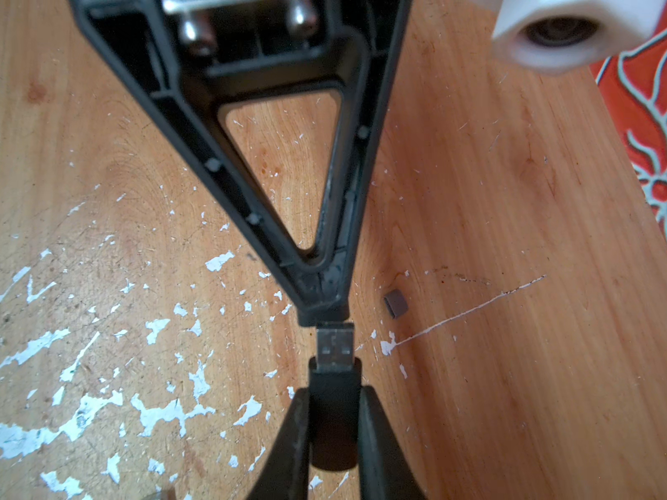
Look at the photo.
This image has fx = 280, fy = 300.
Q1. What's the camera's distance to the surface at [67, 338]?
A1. 7.0 in

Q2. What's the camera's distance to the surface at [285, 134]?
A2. 9.6 in

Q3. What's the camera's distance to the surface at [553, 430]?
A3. 9.3 in

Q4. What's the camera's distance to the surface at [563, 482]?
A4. 9.0 in

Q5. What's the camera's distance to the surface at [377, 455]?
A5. 2.7 in

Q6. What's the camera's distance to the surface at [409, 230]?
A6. 9.8 in

